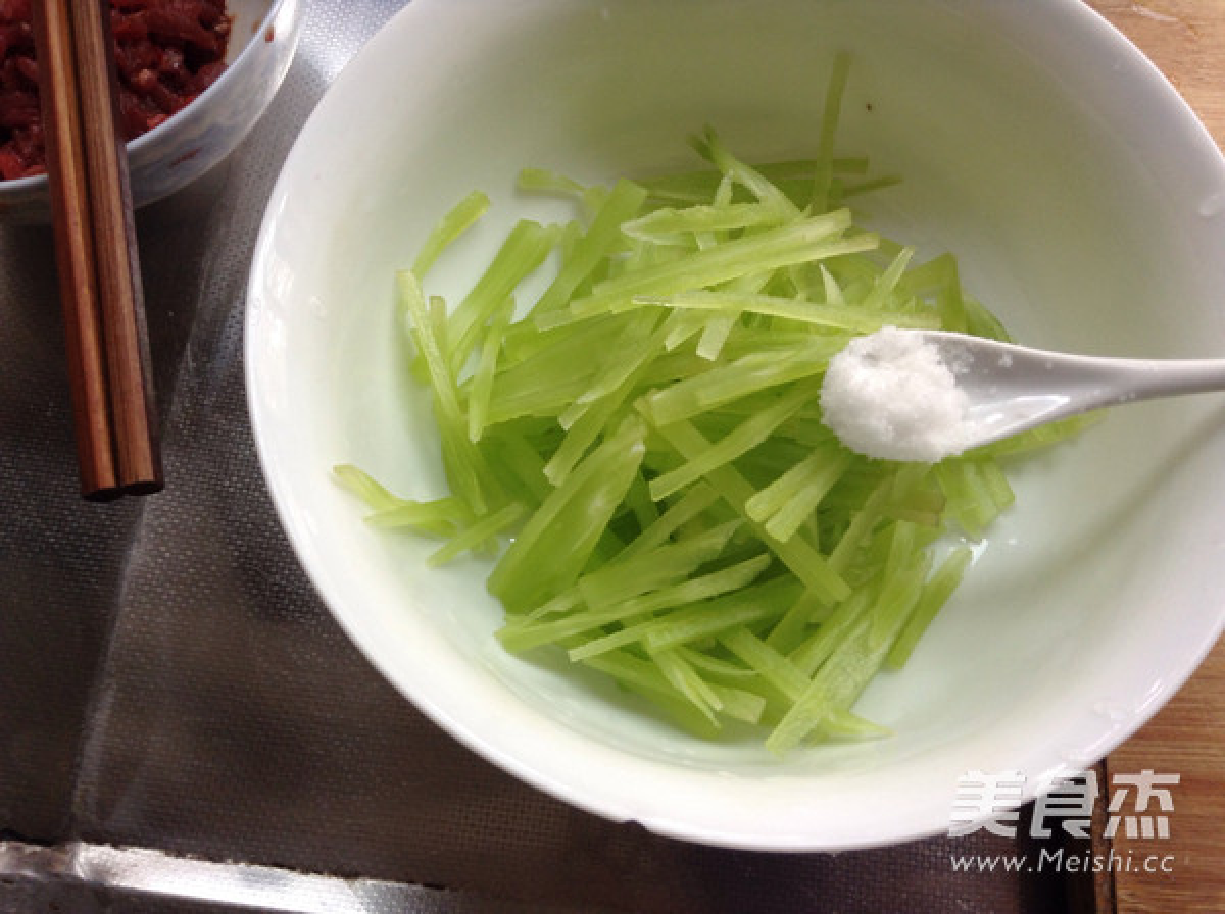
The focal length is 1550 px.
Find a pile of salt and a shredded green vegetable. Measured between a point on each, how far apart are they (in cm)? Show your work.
Pile of salt: at (895, 398), depth ≈ 29.4 cm
Shredded green vegetable: at (693, 437), depth ≈ 30.9 cm
Offset across the image ≈ 3.8 cm
Depth offset = 30.9 - 29.4 = 1.5 cm
Distance = √(offset across the image² + depth offset²) = √(3.8² + 1.5²) = 4.1 cm
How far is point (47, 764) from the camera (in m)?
0.351
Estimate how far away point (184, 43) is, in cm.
34.9
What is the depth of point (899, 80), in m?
0.341
